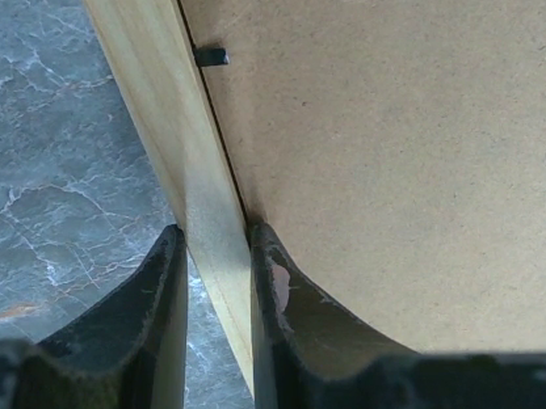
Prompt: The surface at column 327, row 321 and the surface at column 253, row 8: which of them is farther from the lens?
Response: surface at column 253, row 8

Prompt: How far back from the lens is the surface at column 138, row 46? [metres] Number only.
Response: 0.114

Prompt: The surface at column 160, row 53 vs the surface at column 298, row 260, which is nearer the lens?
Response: surface at column 160, row 53

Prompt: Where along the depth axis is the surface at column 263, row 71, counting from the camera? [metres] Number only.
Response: 0.127

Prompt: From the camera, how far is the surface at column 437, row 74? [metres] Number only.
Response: 0.132

